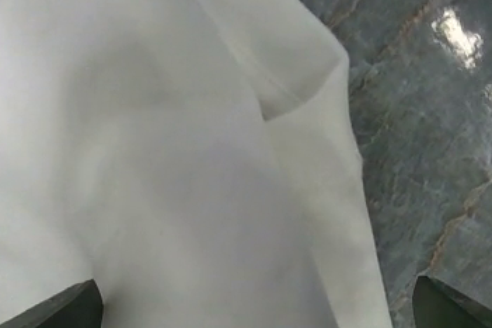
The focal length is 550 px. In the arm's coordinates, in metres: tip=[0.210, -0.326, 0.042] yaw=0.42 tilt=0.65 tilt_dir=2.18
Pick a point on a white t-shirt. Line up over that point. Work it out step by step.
White t-shirt: at (67, 84)
Going straight down, the gripper lands at: (257, 290)
Gap right in the picture ≈ -0.053 m
Gap up in the picture ≈ 0.055 m
Picture right, in the arm's axes = (cos(yaw), sin(yaw)) = (cos(0.42), sin(0.42)) = (0.913, 0.408)
Picture up, in the arm's axes = (-sin(yaw), cos(yaw)) = (-0.408, 0.913)
Move = gap right · picture right + gap up · picture up = -0.053 · (0.913, 0.408) + 0.055 · (-0.408, 0.913) = (-0.071, 0.029) m
Target = tip + move = (0.210, -0.326) + (-0.071, 0.029) = (0.139, -0.297) m
Length of the move = √((-0.071)² + 0.029²) = 0.077 m
Lined up already (within 0.02 m)? 0.077 ≥ 0.02, so no
